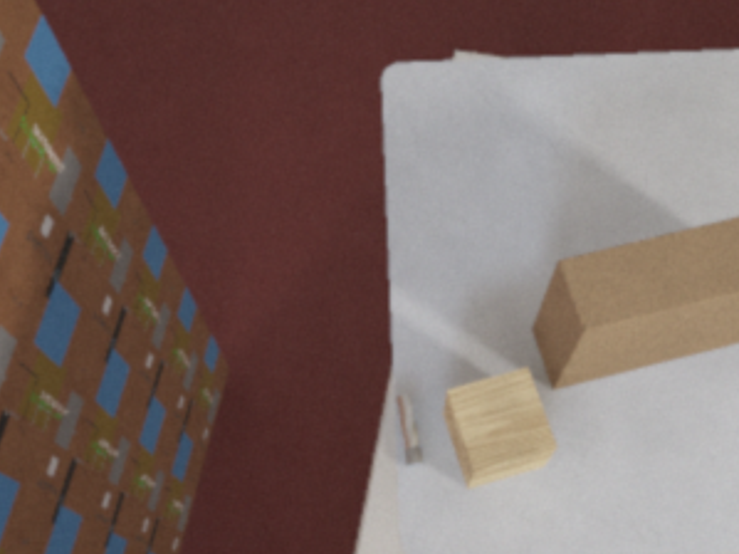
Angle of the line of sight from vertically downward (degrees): 25 deg
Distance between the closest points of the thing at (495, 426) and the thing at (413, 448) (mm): 17 mm
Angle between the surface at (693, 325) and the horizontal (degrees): 90 deg
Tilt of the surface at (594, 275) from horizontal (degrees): 0 deg
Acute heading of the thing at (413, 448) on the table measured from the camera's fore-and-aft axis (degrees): 4 deg
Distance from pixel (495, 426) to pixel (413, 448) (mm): 60 mm
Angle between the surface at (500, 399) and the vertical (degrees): 90 deg
